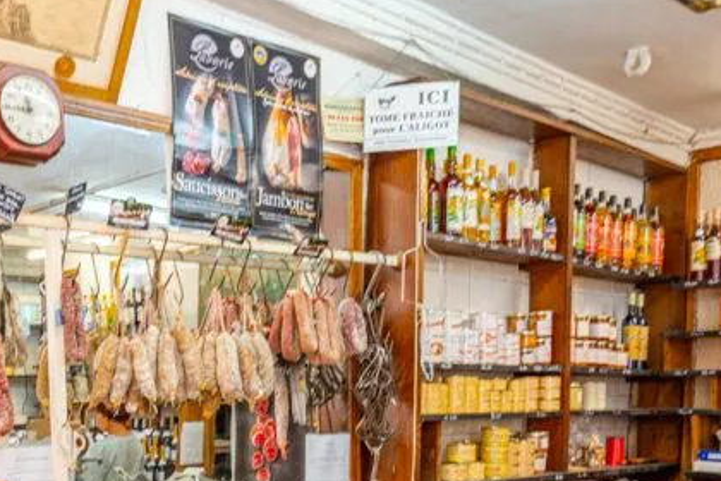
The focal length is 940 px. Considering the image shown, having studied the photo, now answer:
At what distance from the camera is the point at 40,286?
8.63 ft

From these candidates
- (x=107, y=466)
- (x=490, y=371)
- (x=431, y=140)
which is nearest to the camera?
(x=107, y=466)

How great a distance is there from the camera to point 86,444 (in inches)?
109

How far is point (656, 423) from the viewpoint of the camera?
18.3ft

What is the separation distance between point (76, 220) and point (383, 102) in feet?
4.59

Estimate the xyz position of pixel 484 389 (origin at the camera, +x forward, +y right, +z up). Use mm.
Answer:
(4120, 533, -654)

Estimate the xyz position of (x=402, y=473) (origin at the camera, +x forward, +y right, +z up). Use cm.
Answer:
(355, 16, -89)

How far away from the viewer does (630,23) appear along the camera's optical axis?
4.22 metres

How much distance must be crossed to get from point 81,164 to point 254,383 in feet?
2.81

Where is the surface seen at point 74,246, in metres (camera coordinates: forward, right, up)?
(2.73, -0.85, -0.02)

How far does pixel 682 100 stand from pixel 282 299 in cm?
300

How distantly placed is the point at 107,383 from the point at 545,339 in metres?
2.57

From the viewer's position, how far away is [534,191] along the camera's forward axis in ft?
14.7

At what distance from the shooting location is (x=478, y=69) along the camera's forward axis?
4.38 metres

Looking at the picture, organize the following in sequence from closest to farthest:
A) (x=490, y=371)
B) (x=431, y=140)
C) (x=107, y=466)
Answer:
(x=107, y=466) < (x=431, y=140) < (x=490, y=371)

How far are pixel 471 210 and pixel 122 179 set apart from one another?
1599 millimetres

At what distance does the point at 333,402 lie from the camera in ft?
11.6

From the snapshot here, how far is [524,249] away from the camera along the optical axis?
434 cm

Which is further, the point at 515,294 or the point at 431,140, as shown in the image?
the point at 515,294

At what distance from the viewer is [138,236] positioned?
108 inches

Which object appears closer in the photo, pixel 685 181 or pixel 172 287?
pixel 172 287

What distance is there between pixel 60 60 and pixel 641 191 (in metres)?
4.01

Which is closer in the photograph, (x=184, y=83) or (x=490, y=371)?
(x=184, y=83)
